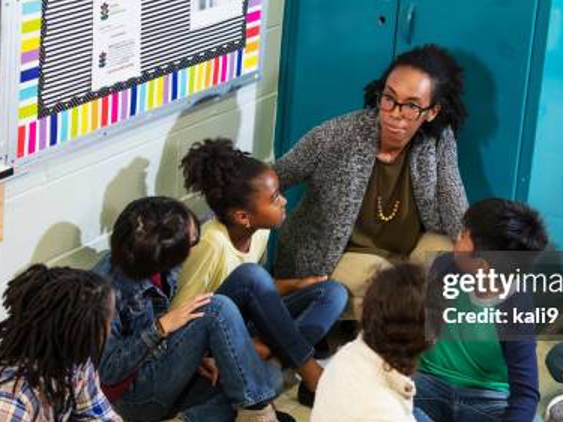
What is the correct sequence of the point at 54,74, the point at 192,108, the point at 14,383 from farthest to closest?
the point at 192,108
the point at 54,74
the point at 14,383

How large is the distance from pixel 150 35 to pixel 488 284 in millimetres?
1059

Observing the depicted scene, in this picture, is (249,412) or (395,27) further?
(395,27)

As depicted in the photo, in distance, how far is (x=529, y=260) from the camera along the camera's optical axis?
10.6 feet

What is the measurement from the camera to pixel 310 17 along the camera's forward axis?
13.8 feet

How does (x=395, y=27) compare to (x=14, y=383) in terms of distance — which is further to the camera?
(x=395, y=27)

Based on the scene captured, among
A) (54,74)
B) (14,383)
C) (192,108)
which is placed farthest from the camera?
(192,108)

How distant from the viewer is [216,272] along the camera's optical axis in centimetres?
353

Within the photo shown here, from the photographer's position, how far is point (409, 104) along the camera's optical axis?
3.71m

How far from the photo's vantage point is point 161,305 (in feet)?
11.4

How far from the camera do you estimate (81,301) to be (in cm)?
277

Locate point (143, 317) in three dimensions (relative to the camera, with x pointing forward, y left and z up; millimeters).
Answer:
(3343, 314, -243)

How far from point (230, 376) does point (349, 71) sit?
3.91 feet

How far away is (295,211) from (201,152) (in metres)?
0.41

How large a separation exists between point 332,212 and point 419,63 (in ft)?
1.48

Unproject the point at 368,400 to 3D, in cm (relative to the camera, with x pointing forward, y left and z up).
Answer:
(253, -15, -33)

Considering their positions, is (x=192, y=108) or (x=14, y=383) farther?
(x=192, y=108)

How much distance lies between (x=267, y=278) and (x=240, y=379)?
0.27m

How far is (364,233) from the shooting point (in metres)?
3.92

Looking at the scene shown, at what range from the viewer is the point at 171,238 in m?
3.29

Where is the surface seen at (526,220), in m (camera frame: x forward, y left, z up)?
(3.19, -0.54, -0.02)

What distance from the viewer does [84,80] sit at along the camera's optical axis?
3395 mm

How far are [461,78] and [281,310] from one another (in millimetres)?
874
